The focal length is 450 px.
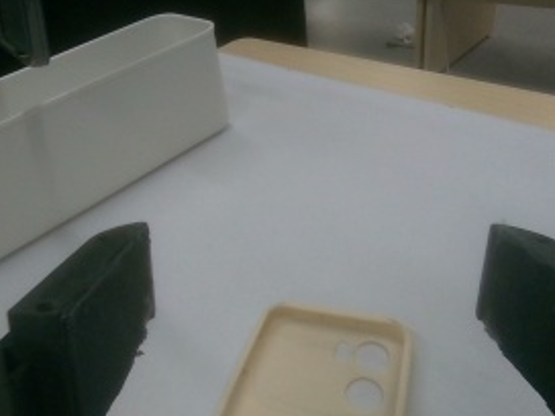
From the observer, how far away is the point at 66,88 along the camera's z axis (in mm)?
398

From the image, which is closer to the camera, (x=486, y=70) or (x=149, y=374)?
(x=149, y=374)

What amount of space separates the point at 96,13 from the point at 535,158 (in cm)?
107.3

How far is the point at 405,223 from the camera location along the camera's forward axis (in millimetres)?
296

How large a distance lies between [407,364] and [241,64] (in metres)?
0.430

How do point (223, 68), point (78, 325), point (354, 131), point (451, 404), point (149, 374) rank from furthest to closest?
point (223, 68)
point (354, 131)
point (149, 374)
point (451, 404)
point (78, 325)

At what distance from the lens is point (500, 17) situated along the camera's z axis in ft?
7.377

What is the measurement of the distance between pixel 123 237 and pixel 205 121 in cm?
32.8

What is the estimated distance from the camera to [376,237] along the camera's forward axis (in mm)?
290

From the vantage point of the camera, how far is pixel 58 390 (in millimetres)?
64

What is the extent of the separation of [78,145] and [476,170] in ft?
0.969

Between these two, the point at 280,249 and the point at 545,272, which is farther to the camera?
the point at 280,249

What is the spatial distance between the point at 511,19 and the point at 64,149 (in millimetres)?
2502

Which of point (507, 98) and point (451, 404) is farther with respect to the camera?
point (507, 98)

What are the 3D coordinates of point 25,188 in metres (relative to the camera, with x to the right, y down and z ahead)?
(-0.181, -0.014, 0.318)

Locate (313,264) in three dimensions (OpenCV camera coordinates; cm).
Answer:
(2.3, 3.6, 28.1)

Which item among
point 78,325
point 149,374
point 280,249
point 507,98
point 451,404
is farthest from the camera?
point 507,98

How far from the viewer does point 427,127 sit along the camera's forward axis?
379 mm

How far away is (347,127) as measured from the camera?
0.399 meters

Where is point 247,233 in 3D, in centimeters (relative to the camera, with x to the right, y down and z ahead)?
(-2.1, 1.8, 31.3)

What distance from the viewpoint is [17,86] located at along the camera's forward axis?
37.0 cm

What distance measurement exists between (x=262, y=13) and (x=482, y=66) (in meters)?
1.063

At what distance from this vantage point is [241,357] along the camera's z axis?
0.229m
